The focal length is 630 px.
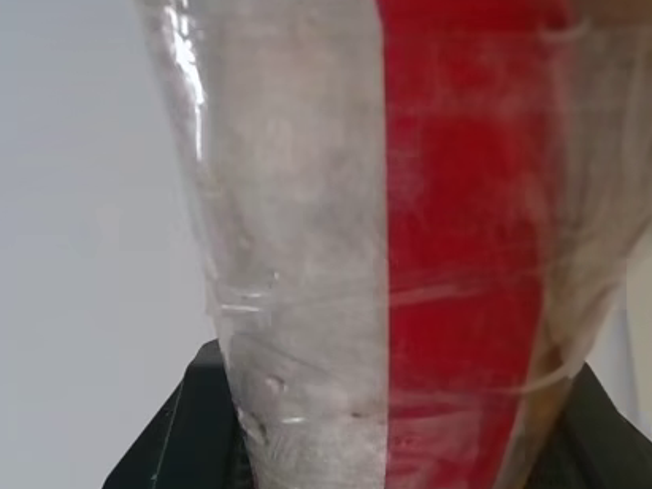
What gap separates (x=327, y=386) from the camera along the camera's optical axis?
0.210 ft

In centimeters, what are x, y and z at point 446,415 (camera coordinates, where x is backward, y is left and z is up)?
(-6.3, -1.2, -1.7)

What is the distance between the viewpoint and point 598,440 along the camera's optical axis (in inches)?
2.63

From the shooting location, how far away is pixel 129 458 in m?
0.066

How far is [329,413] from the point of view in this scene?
65 mm

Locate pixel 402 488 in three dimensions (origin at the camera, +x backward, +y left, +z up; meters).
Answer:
(-0.067, -0.008, -0.027)

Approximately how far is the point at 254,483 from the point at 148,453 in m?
0.014

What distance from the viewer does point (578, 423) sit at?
0.225 ft

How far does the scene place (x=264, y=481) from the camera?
2.83 inches

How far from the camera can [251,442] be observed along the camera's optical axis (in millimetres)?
70

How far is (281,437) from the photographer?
0.223ft

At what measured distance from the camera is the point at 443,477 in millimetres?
67

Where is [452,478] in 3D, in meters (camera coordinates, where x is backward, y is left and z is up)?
(-0.067, -0.014, -0.026)
